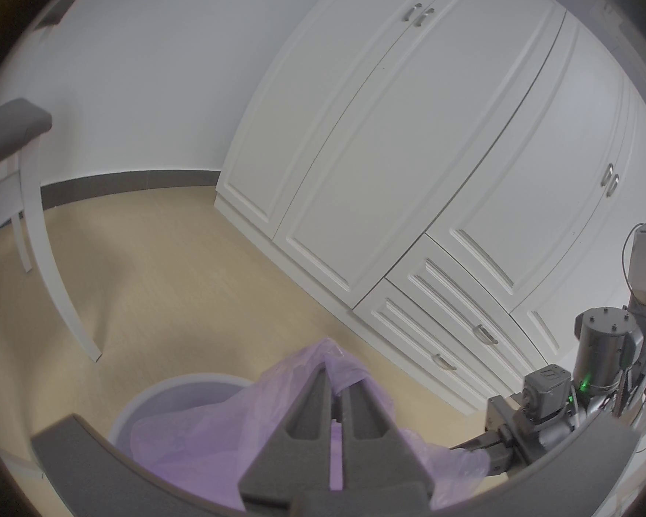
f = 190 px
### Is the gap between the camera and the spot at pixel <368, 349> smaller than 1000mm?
Yes.

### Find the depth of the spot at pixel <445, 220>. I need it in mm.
It's 462mm away.

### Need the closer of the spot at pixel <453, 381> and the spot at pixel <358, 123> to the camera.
The spot at pixel <358, 123> sits closer.

